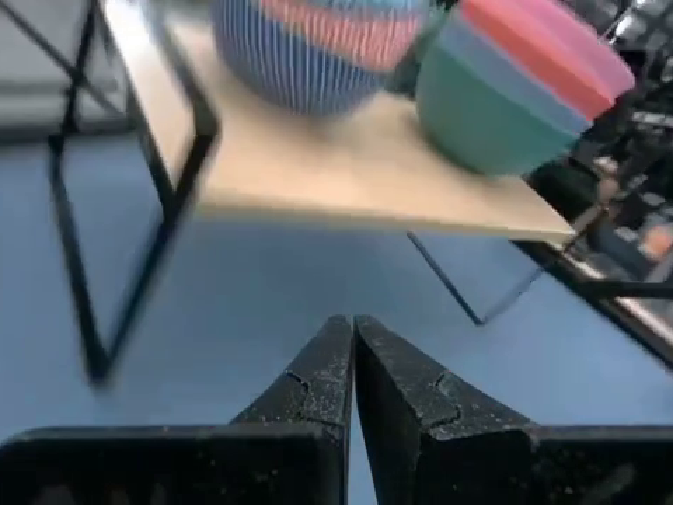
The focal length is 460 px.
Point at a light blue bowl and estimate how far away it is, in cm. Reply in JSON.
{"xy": [463, 41], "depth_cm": 32.3}
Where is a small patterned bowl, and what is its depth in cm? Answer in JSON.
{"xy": [313, 54], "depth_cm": 23.9}
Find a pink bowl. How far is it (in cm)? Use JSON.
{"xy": [504, 21], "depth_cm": 30.8}
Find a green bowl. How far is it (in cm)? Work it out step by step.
Pixel: (488, 133)
Endpoints: (455, 163), (501, 94)
Apparent size = sqrt((501 - 455)^2 + (163 - 94)^2) = 83 px
Actual size ≈ 6.7 cm
Depth = focal length * actual size / apparent size = 460 * 6.7 / 83 = 37.1 cm
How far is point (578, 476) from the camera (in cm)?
3.6
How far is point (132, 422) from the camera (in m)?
0.289
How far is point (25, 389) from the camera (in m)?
0.278
